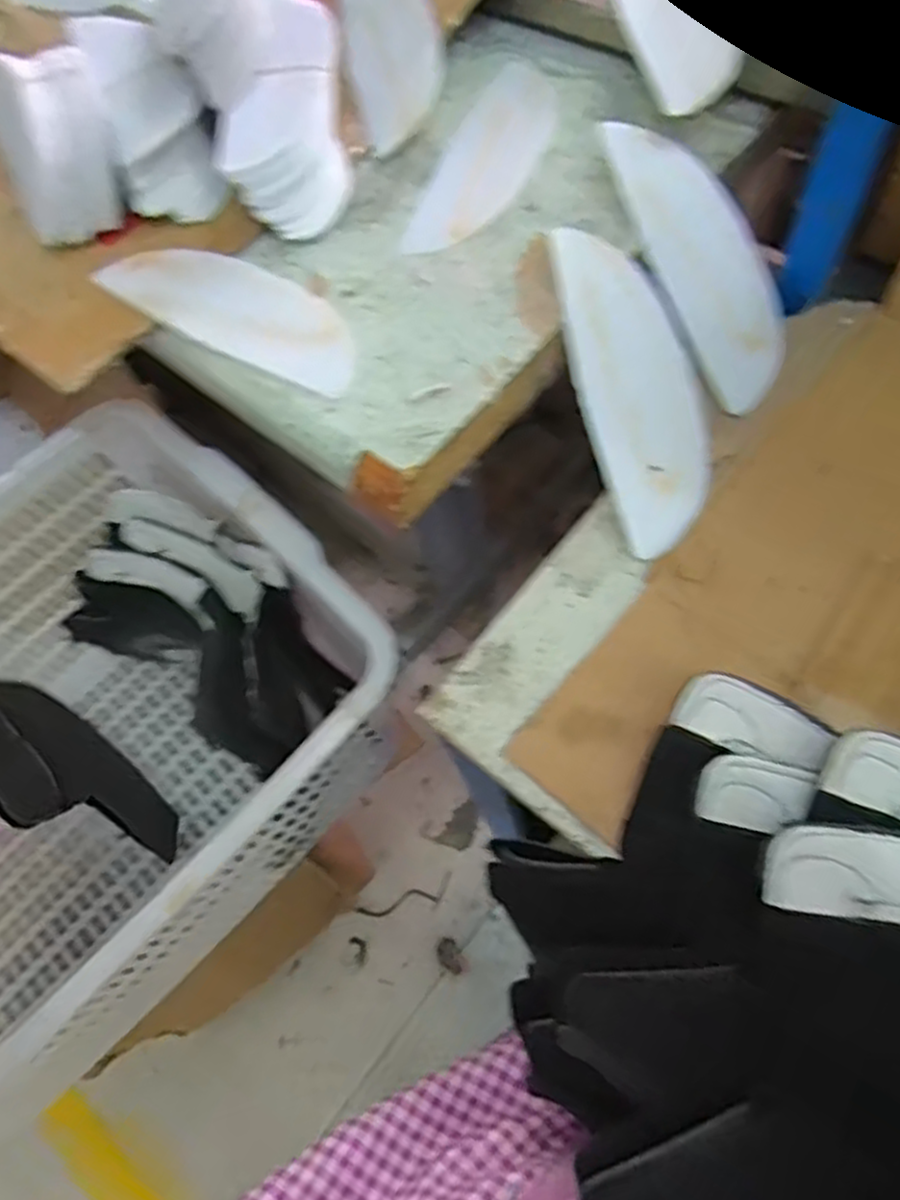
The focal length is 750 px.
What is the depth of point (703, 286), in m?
0.491
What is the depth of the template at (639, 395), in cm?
46.8
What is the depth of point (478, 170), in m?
0.549
